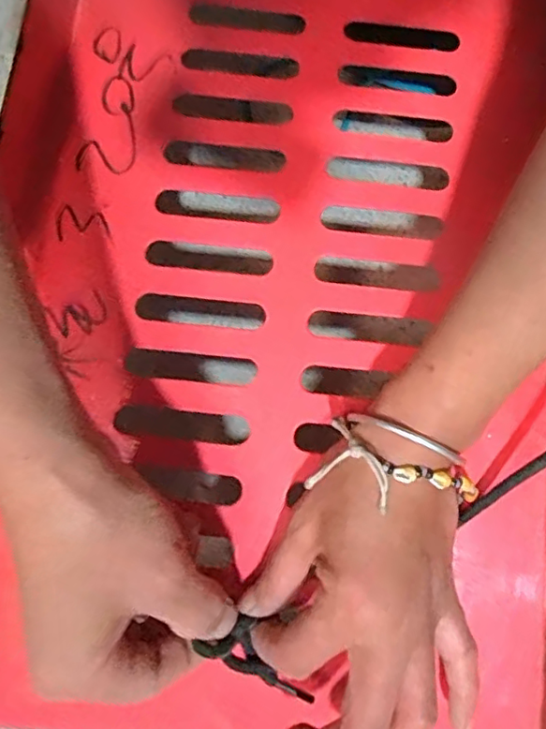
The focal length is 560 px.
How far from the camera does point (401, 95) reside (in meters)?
0.303

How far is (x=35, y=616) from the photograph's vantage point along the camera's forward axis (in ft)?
0.770

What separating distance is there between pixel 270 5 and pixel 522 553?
353 mm

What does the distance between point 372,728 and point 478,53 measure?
338 mm

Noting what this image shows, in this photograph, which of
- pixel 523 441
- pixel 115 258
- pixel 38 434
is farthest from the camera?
pixel 115 258

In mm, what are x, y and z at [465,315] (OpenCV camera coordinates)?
(81, -22, 221)

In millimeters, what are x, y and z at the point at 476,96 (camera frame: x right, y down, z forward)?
(122, -162, 295)

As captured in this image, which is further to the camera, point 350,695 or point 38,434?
point 350,695

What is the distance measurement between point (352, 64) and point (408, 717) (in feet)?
1.072

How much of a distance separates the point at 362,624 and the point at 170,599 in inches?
2.94

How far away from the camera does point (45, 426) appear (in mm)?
221

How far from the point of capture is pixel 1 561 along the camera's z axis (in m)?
0.318

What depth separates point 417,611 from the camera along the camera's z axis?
0.817 ft

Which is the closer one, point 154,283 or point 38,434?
point 38,434

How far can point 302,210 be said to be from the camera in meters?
0.310

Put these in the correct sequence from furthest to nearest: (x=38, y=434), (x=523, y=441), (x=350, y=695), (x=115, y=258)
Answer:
(x=115, y=258) > (x=523, y=441) > (x=350, y=695) > (x=38, y=434)

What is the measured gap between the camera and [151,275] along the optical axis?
1.072 feet

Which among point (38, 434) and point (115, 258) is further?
point (115, 258)

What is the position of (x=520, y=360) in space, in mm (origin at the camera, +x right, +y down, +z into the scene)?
(103, -4, 218)

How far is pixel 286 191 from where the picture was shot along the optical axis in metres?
0.314

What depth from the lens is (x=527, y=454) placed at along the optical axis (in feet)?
0.952

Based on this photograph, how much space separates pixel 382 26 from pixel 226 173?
0.133 m

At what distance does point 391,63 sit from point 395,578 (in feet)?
0.908
